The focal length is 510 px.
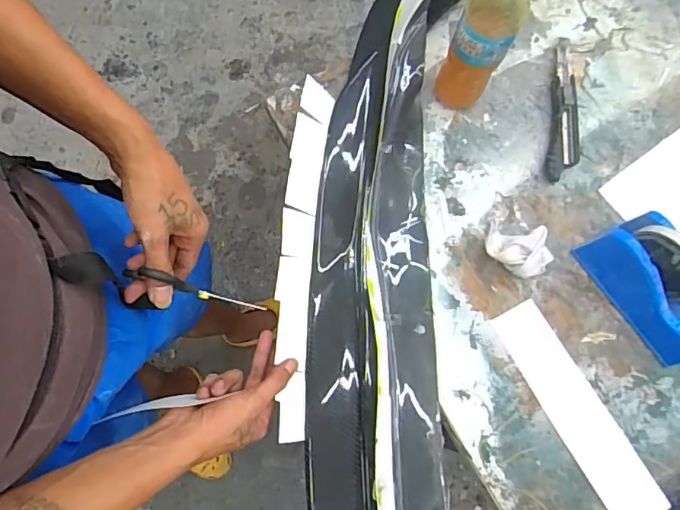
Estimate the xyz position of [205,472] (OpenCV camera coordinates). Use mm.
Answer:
(-323, 523, 1212)

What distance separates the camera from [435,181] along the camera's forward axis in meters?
0.661

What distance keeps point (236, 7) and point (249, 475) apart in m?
1.402

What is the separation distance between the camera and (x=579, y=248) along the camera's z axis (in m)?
0.626

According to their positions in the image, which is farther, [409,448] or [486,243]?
[486,243]

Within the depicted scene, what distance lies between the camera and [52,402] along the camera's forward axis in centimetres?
34.3

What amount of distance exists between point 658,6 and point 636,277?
1.364ft

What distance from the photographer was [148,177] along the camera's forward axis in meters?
0.399

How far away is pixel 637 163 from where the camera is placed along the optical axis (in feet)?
2.209

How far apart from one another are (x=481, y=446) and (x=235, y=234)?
3.216ft

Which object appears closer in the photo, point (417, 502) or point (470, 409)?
point (417, 502)

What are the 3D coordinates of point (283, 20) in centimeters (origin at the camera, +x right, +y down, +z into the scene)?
(-17.9, -73.6, 160.4)

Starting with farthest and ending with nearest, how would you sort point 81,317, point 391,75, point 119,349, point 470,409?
point 391,75 → point 470,409 → point 119,349 → point 81,317

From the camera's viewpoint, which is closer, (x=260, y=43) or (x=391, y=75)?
(x=391, y=75)

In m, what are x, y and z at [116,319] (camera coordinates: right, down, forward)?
(-0.223, 0.064, 0.495)

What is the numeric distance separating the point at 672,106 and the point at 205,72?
4.082ft

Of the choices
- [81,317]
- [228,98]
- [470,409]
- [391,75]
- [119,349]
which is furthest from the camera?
[228,98]

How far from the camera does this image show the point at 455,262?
63.1 centimetres

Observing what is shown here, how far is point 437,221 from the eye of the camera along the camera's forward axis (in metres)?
0.644

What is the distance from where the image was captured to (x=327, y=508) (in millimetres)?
540

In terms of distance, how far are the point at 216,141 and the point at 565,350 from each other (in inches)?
45.70

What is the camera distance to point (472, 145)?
676mm

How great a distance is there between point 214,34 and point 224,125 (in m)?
0.324
